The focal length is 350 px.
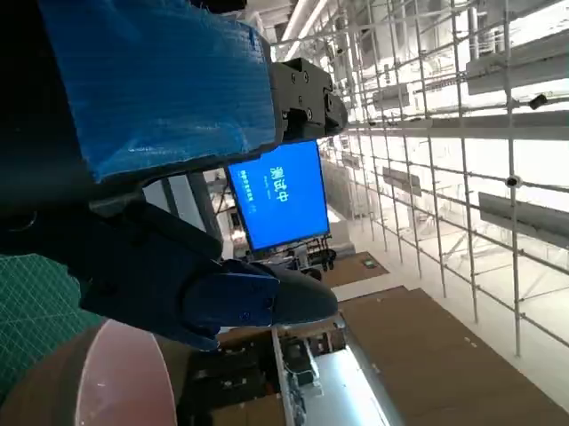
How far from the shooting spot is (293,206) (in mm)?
1303

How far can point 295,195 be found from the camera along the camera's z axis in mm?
1280

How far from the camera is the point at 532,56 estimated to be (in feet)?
7.48

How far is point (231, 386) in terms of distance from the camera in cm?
260.3

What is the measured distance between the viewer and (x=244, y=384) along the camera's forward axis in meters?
2.61

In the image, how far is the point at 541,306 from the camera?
108.96 inches
